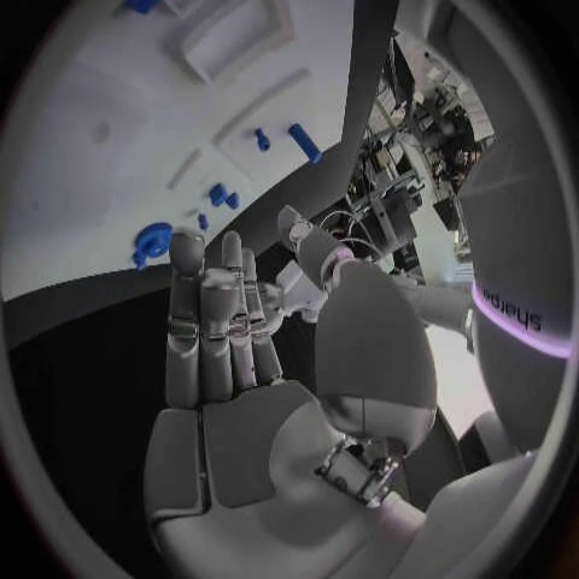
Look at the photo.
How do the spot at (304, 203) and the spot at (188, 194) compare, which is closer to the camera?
The spot at (188, 194).

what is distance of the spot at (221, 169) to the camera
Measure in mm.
About 174 mm.

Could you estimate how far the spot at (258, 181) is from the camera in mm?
About 247 mm.

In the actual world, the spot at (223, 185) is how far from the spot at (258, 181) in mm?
About 67 mm.

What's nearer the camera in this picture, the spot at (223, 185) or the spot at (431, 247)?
The spot at (223, 185).

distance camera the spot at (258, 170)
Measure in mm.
About 219 mm.

